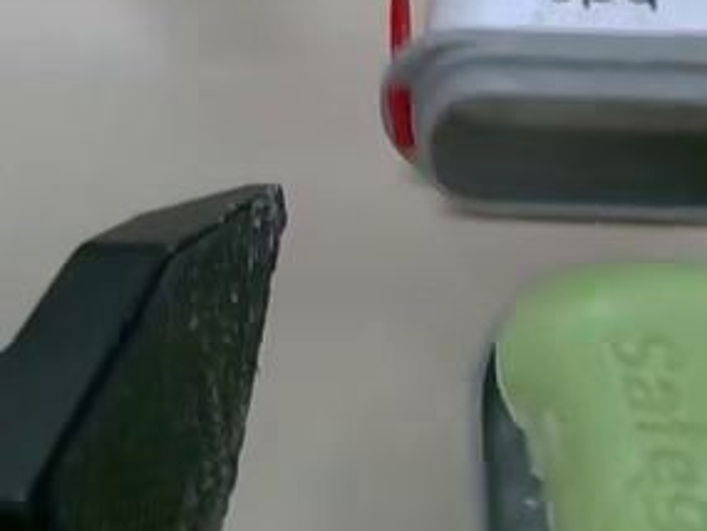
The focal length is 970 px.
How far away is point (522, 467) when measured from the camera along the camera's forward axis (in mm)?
162

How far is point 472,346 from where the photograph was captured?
0.577 feet

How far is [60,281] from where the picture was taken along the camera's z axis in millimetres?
77

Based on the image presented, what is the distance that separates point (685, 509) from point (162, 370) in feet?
0.27

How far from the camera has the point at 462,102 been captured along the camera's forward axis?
17.1 cm

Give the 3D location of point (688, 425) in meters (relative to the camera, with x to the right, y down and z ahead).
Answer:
(0.047, 0.022, 0.132)

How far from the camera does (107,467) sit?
0.07 meters

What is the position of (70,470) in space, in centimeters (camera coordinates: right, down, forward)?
(-1.7, 1.2, 6.4)

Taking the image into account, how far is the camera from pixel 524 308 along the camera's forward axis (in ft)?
0.50

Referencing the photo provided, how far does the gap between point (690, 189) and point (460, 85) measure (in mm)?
49

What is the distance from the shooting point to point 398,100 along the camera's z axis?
0.584ft

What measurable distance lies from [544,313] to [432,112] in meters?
0.05

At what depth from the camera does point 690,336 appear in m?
0.14

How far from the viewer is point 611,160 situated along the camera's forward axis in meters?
0.18

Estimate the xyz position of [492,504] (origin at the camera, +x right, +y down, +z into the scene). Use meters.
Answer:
(0.023, 0.038, 0.158)
